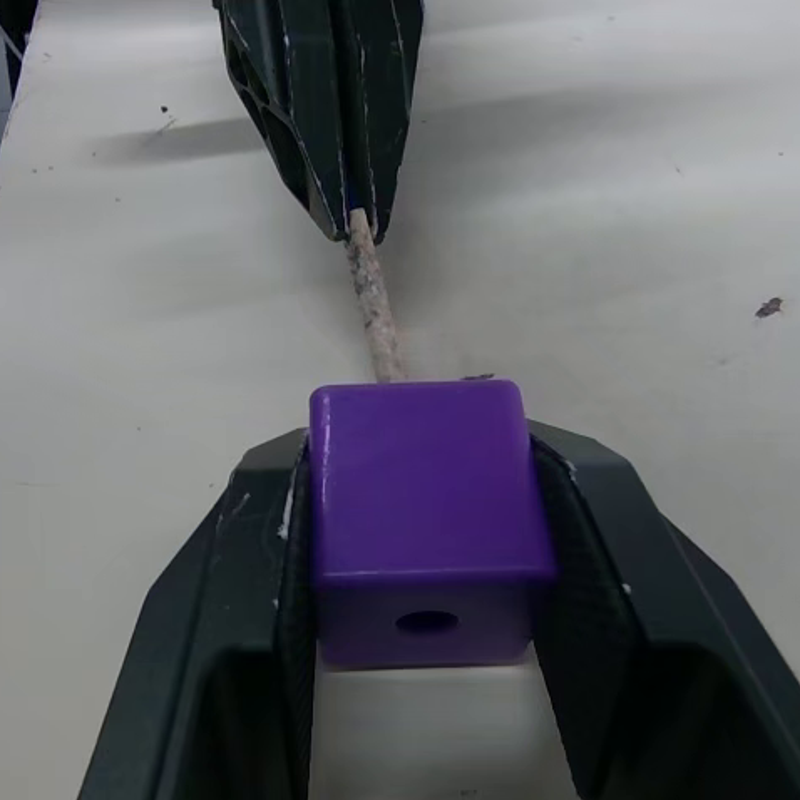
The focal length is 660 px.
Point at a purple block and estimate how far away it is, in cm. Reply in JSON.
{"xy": [425, 501], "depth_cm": 7.7}
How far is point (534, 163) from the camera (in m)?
0.158
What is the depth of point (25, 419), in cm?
11.9
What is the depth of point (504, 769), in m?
0.082
